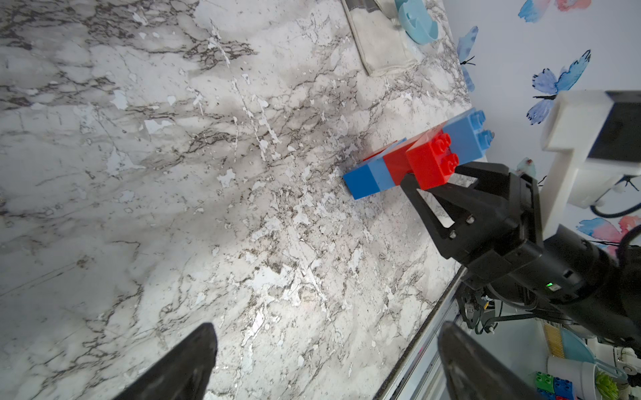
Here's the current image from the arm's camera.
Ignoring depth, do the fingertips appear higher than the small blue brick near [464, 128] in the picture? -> No.
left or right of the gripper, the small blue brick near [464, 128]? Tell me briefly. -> Right, I think.
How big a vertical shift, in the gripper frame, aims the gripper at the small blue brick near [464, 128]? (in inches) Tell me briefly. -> A correction of 2 inches up.
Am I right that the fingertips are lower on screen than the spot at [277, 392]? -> No.
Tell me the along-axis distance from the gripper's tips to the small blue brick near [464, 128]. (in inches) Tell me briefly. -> Looks like 4 inches.
